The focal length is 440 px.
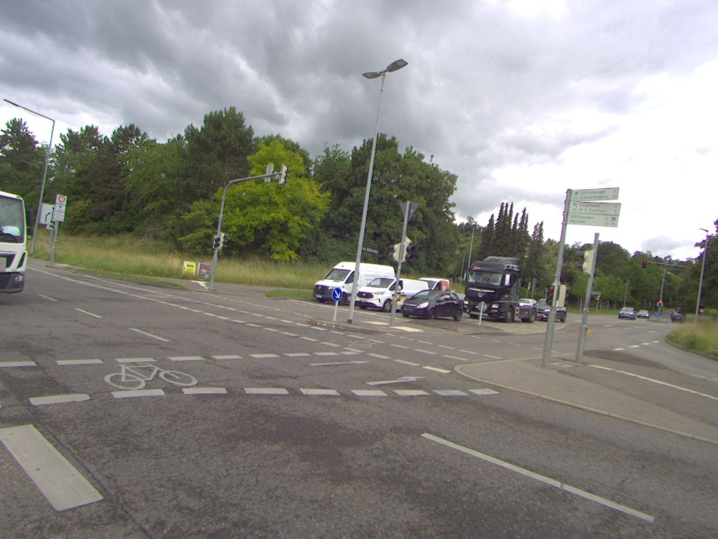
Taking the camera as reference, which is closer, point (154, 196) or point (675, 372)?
point (675, 372)

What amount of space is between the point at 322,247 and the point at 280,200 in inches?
290

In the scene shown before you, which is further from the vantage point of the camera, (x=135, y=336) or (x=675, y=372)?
(x=675, y=372)

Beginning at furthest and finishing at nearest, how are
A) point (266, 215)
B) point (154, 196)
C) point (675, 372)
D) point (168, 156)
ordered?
1. point (154, 196)
2. point (168, 156)
3. point (266, 215)
4. point (675, 372)

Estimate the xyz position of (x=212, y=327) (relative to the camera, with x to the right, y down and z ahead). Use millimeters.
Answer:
(-3498, 1337, 10615)

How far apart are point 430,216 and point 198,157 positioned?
86.3 ft

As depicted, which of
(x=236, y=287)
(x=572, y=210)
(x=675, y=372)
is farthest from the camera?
(x=236, y=287)

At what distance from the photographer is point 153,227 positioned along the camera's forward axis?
42.4 m

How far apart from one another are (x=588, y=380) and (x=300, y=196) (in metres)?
37.5

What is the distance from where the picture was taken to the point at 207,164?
4459 cm

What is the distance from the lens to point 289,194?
42.9 meters

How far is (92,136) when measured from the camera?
7352 centimetres

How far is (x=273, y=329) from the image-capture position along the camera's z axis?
11468 millimetres

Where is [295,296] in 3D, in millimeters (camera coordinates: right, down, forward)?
(-3832, 1576, 26873)

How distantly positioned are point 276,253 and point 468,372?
35679 mm

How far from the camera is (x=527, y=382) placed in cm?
789

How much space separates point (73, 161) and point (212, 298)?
6210cm

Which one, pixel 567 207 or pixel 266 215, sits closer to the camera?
pixel 567 207

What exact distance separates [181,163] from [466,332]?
135 feet

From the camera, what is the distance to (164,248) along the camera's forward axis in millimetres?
45804

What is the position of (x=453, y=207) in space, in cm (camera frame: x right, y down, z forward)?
(1194, -740, 5540)

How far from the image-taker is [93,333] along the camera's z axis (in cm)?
812

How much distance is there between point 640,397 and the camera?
305 inches
